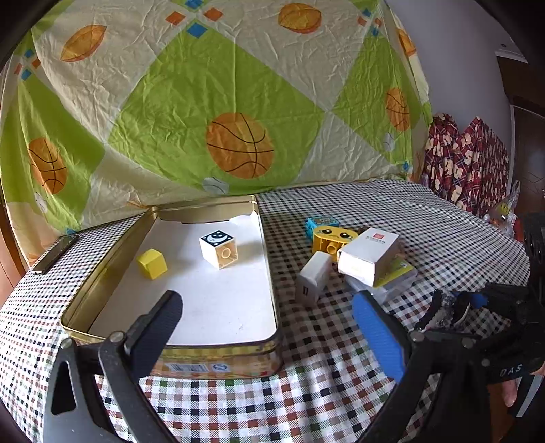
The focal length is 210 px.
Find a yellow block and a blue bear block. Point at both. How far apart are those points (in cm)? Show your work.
Yellow block: pixel (152, 263), depth ≈ 22.4 cm
Blue bear block: pixel (320, 220), depth ≈ 29.9 cm
Difference across the image ≈ 22.5 cm
Depth difference = 29.9 − 22.4 = 7.5 cm
Distance = √(difference across the image² + depth difference²) = √(22.5² + 7.5²) = 23.7 cm
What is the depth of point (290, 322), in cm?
17.6
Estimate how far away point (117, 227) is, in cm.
40.0
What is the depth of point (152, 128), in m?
0.354
